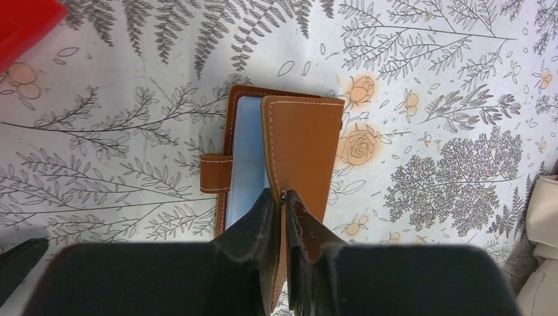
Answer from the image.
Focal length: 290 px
[request] Find which of the spot at [54, 251] and the spot at [449, 139] lies farther from the camera.
A. the spot at [54, 251]
B. the spot at [449, 139]
[reply] B
[request] Find which of the spot at [374, 106] and the spot at [67, 268] lies farther from the camera.
A. the spot at [374, 106]
B. the spot at [67, 268]
[reply] A
[request] Find which of the spot at [79, 214] and the spot at [191, 261] lies farther from the camera.
A. the spot at [191, 261]
B. the spot at [79, 214]
[reply] B
